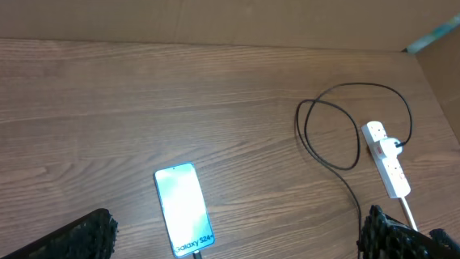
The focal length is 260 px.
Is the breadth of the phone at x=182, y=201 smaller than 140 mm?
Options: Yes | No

Yes

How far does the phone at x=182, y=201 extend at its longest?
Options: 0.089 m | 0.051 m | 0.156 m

0.156 m

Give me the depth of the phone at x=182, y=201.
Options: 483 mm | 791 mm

483 mm

